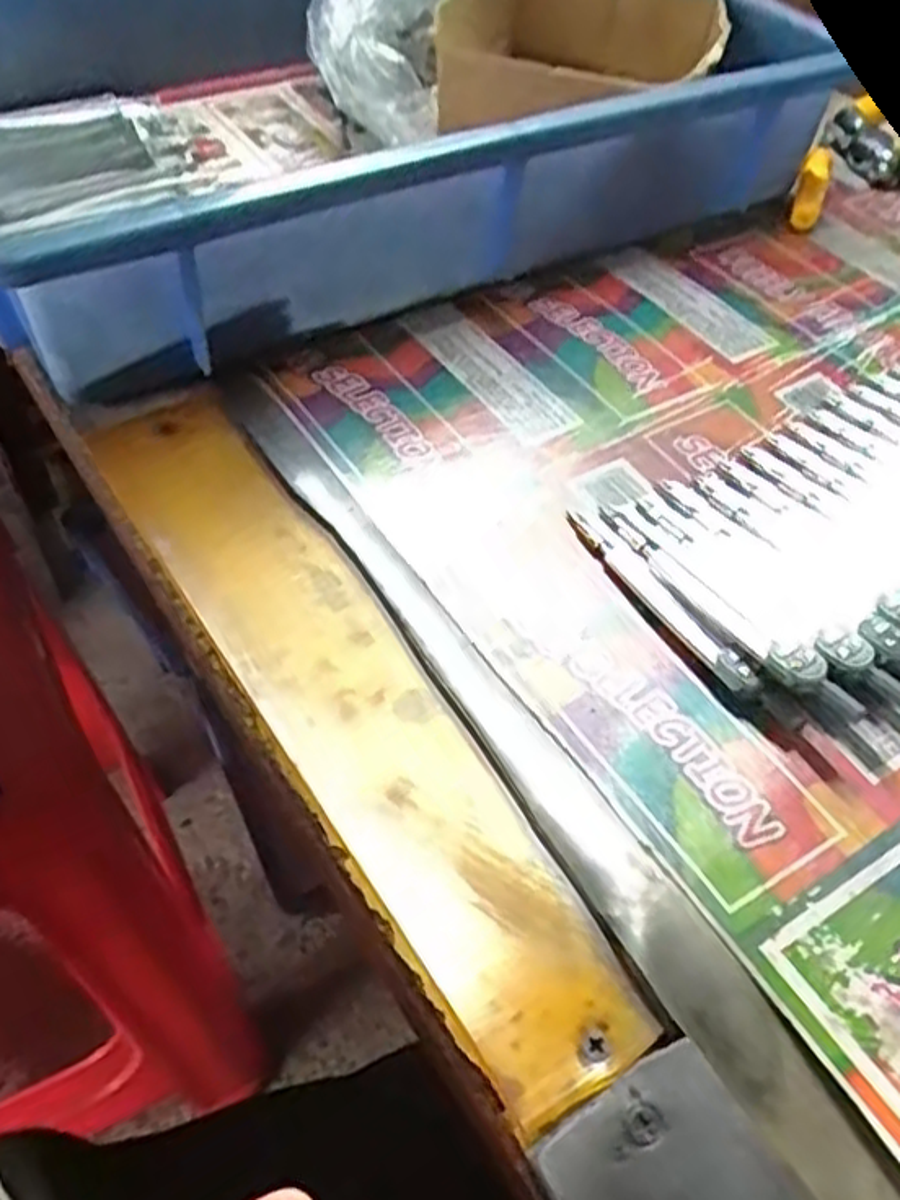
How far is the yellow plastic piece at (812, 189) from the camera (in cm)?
51.7
